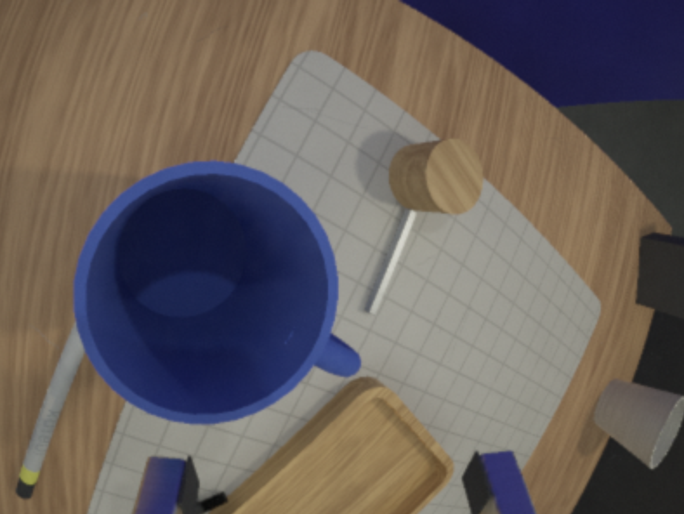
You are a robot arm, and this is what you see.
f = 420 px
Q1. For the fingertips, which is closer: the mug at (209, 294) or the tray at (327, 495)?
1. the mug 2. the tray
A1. 1

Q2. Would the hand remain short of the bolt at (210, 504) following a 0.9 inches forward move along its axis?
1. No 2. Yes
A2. 2

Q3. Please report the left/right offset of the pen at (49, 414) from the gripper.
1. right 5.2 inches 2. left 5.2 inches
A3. 2

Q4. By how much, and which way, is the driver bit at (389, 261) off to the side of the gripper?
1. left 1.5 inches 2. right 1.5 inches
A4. 2

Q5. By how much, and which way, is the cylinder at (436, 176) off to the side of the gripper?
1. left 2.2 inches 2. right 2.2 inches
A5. 2

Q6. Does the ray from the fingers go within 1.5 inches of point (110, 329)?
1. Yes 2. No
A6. 2

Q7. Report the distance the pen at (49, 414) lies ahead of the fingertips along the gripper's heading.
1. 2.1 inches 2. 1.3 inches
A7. 1

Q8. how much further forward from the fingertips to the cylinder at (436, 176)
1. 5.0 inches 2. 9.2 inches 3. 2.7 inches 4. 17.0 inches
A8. 1

